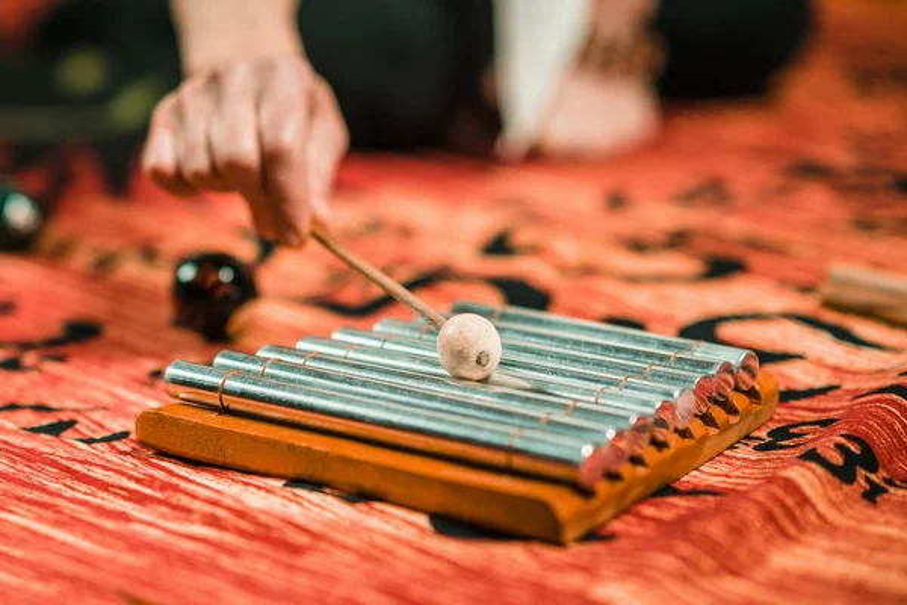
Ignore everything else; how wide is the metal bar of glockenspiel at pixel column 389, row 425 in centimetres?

1.4

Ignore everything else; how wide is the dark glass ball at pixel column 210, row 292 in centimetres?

4.0

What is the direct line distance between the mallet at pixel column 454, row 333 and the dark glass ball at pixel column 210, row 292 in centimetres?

19.3

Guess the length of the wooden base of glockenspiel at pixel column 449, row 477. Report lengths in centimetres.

22.9

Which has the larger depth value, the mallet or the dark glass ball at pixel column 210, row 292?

dark glass ball

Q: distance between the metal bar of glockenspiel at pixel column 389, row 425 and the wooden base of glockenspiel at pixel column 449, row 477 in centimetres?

3.4

